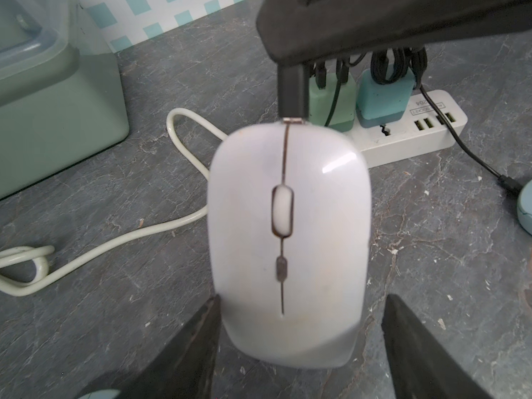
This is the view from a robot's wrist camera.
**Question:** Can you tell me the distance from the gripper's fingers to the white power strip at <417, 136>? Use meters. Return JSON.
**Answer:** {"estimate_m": 0.185}

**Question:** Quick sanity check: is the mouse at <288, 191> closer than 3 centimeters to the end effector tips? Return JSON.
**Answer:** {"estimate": false}

